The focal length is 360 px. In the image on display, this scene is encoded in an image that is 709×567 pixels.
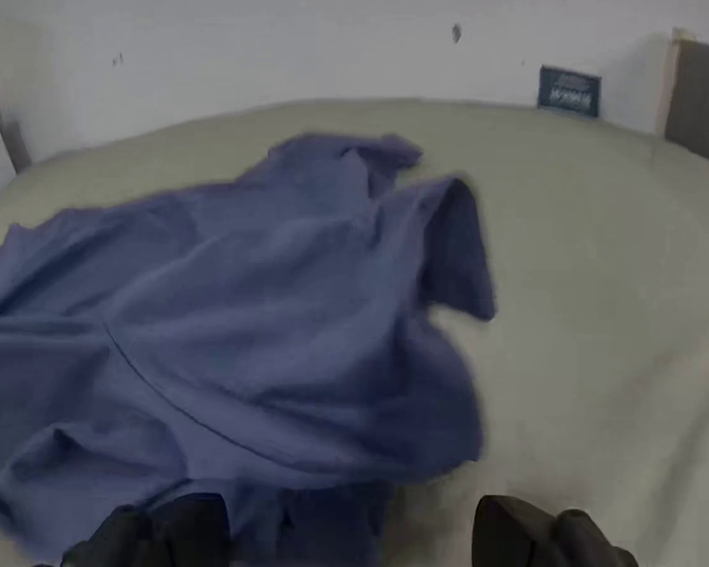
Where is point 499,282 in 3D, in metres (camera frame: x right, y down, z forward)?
(0.092, -0.002, 0.217)

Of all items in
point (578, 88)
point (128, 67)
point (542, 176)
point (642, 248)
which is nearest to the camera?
point (642, 248)

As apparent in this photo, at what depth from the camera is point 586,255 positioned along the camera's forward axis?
0.774 feet

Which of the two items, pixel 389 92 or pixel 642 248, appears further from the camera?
pixel 389 92

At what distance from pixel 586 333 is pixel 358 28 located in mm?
903

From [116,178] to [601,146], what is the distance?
80.8 centimetres

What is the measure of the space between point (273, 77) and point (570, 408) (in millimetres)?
1000

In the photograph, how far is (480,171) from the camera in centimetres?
37.1

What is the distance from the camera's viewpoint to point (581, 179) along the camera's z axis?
1.178 ft

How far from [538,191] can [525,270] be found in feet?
0.491

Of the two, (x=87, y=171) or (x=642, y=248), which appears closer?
(x=642, y=248)

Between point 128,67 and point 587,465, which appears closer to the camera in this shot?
point 587,465

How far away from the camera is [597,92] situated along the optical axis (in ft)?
2.439

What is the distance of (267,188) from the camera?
0.337m

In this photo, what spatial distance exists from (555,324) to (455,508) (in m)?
0.122

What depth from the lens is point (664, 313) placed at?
184mm

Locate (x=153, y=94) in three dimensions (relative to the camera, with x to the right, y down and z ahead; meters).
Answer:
(-0.602, -0.599, 0.899)

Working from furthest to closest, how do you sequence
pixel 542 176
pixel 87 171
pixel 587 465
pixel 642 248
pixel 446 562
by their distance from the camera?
pixel 87 171, pixel 542 176, pixel 642 248, pixel 587 465, pixel 446 562

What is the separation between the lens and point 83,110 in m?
0.926

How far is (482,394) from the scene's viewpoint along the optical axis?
16.5 centimetres

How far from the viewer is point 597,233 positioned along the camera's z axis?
0.858ft

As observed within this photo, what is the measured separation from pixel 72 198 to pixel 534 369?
2.181 ft

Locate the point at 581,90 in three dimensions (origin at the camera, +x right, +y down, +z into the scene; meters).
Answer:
(0.592, -0.538, 0.752)
